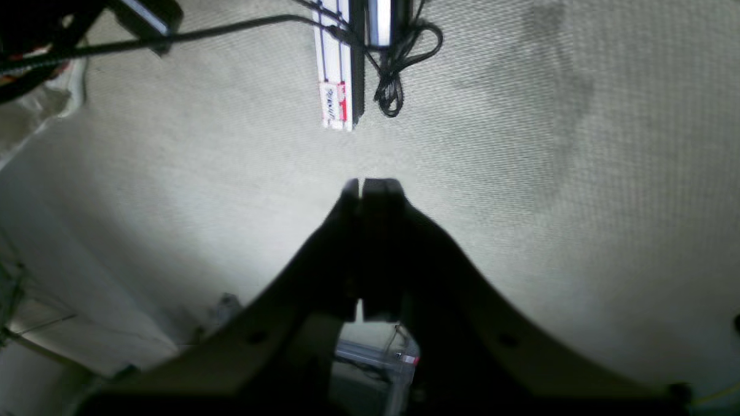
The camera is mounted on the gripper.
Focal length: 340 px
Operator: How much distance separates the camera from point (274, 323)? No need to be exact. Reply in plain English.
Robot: It's about 0.06 m away.
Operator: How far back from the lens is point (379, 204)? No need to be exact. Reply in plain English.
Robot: It's 0.09 m away.
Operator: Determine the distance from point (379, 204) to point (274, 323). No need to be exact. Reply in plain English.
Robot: Around 0.04 m, point to point.
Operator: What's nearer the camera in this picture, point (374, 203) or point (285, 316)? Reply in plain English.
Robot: Closer: point (285, 316)
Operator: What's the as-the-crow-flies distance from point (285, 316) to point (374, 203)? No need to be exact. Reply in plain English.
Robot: Somewhere around 0.04 m.
